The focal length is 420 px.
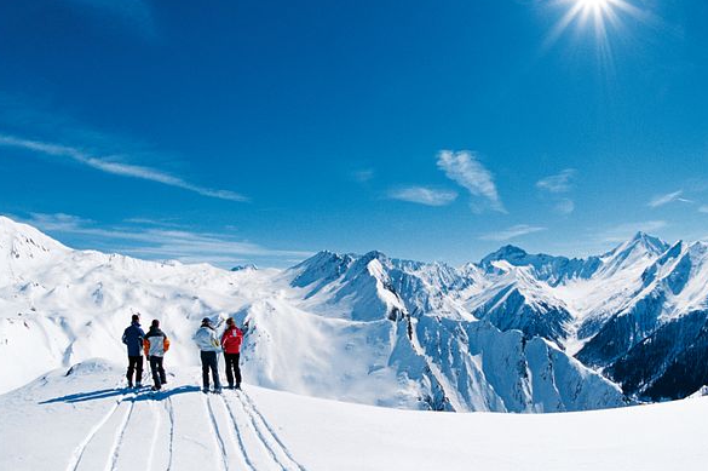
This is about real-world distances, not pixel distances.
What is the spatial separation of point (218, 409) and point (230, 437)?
8.03ft

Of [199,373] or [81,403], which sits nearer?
[81,403]

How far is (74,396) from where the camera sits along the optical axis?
13326 millimetres

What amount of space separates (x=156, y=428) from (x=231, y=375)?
192 inches

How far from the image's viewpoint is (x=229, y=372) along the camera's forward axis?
14996mm

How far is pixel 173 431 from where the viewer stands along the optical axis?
10228 mm

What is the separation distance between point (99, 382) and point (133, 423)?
6470 millimetres

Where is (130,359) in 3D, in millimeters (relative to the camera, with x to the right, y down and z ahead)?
(-8029, 4494, 14944)

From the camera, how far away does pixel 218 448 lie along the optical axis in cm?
933

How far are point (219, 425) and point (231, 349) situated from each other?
4817 mm

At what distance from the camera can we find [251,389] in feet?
51.4

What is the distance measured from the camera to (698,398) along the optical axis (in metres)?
13.7

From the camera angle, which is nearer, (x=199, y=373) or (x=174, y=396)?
(x=174, y=396)

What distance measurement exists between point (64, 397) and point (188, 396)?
12.6ft

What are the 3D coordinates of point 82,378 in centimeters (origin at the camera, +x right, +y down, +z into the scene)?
(-1075, 574, 1647)

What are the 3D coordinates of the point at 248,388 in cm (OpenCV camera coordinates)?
(-400, 586, 1596)

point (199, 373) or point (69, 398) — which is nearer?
point (69, 398)

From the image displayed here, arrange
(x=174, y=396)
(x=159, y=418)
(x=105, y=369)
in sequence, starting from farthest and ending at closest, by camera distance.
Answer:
1. (x=105, y=369)
2. (x=174, y=396)
3. (x=159, y=418)

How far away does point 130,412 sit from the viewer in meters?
11.6

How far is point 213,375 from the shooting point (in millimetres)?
15072

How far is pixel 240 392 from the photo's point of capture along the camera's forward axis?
1466 cm

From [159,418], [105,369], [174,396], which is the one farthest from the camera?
[105,369]

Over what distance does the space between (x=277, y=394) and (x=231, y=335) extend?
2875 millimetres
